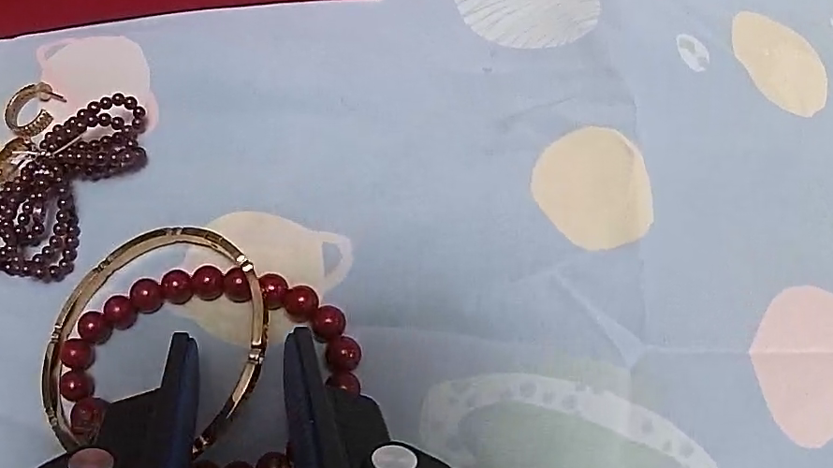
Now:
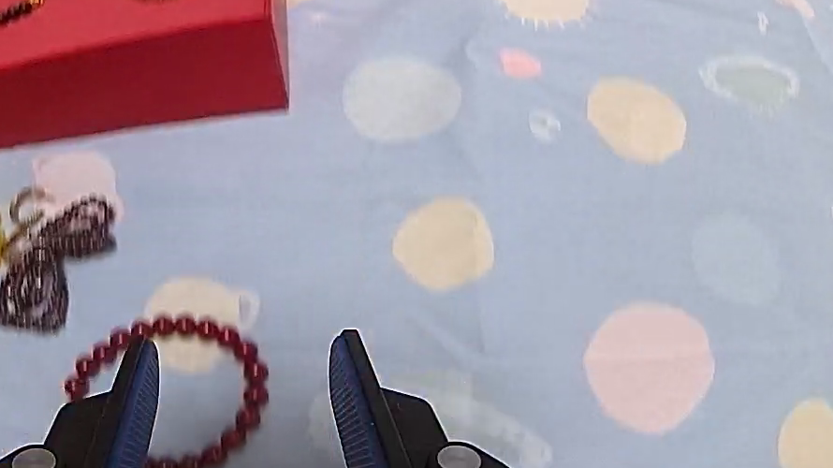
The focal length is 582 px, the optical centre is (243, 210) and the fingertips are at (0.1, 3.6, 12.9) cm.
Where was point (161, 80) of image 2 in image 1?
out of view
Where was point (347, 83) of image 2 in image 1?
out of view
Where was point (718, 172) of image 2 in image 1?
out of view
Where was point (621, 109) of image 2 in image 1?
[764, 49]
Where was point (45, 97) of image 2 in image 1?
out of view
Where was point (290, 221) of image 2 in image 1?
[392, 138]
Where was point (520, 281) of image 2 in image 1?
[685, 243]
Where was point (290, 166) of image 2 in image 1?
[388, 65]
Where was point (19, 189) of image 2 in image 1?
[19, 87]
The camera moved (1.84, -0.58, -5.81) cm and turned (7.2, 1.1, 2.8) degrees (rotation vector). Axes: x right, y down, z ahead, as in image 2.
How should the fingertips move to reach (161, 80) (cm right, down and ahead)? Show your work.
Same point in image 1: out of view, so can't triangulate
Estimated depth ≈ 22.0 cm
Right of the camera = (x − centre x) × depth ÷ focal length = (161 − 243) × 22.0 ÷ 582 = -3.1 cm
Down from the camera = (y − centre y) × depth ÷ focal length = (80 − 210) × 22.0 ÷ 582 = -4.9 cm
From the fingertips = (right, down, depth) − fingertips = (-3.1, -4.9, 22.0) − (0.1, 3.6, 12.9) = (-3.2, -8.5, 9.1) cm
If I closed now, would that point be between the fingertips? no
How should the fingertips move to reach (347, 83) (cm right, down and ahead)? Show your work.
Same point in image 1: out of view, so can't triangulate
Estimated depth ≈ 23.4 cm
Right of the camera ≈ 4.3 cm
Down from the camera ≈ -5.3 cm
From the fingertips = (right, down, depth) − fingertips = (4.3, -5.3, 23.4) − (0.1, 3.6, 12.9) = (4.2, -8.9, 10.5) cm
If I closed now, would that point be between the fingertips? no
